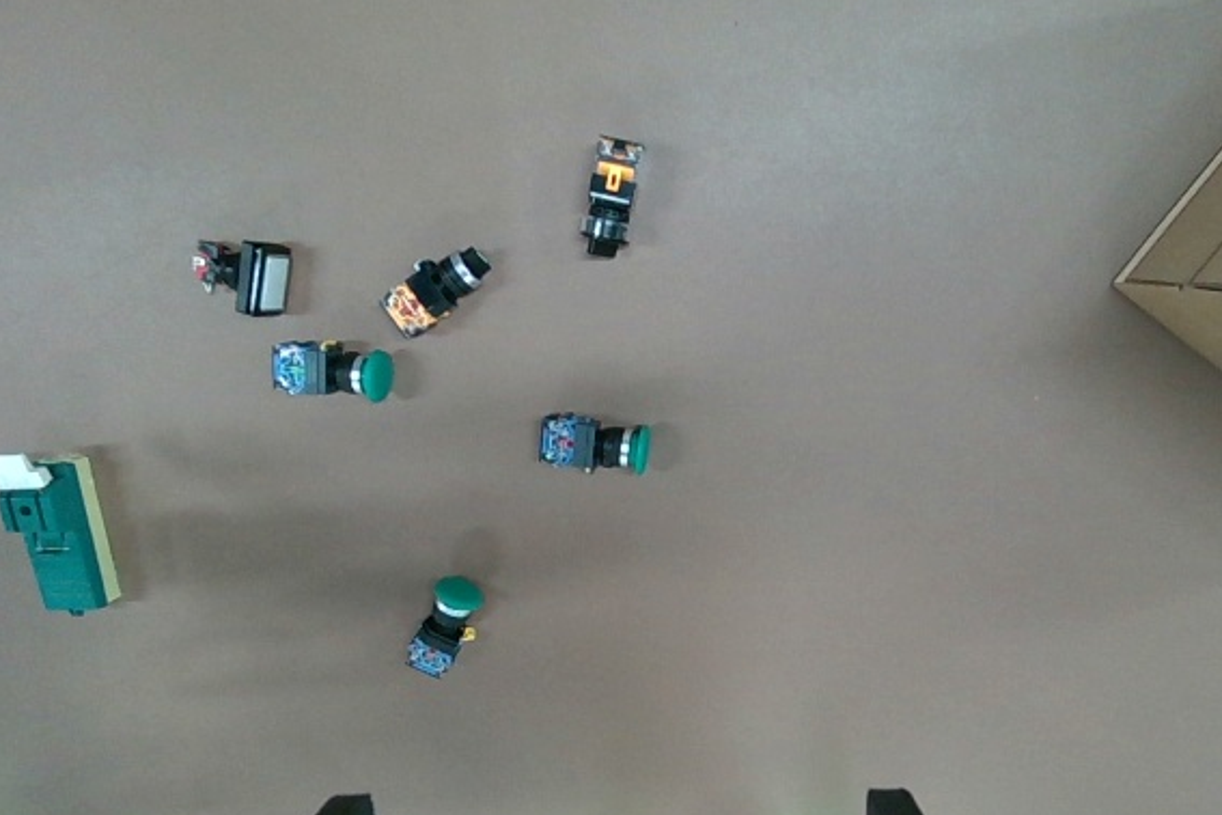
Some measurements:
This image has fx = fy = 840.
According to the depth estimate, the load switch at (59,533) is 629 mm from the camera.
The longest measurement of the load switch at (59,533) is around 126 mm.
